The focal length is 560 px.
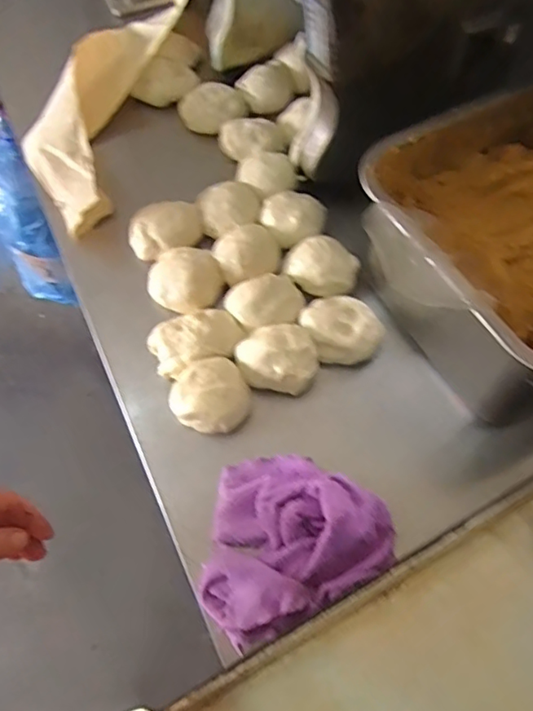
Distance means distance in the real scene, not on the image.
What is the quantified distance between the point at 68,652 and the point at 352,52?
1.221 metres

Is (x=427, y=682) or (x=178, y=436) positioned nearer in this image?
(x=427, y=682)

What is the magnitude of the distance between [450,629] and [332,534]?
0.334 ft

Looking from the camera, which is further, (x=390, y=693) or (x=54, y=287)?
(x=54, y=287)

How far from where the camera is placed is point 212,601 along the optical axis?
17.38 inches

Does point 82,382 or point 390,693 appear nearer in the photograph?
point 390,693

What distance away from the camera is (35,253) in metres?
1.387

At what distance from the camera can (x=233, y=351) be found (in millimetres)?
535

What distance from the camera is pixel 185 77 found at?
2.407 ft

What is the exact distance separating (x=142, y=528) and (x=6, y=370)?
557 mm

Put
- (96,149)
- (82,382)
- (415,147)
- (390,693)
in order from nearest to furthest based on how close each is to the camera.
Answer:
(390,693) → (415,147) → (96,149) → (82,382)

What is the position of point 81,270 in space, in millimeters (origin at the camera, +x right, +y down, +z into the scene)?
(-212, -98, 638)

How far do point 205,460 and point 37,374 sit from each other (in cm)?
110.4

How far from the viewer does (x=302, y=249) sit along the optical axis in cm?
57.9

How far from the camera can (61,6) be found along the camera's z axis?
3.298ft

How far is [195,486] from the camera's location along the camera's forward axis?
1.619ft

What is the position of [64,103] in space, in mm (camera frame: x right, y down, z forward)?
(-232, -289, 639)

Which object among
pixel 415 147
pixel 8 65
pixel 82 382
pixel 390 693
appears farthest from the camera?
pixel 82 382

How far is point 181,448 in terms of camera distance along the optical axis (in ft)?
1.699

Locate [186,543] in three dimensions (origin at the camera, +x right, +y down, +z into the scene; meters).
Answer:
(-0.069, 0.161, 0.477)

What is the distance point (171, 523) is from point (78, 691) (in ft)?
2.894

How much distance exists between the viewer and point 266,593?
42.9 centimetres

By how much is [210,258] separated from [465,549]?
36.4 cm
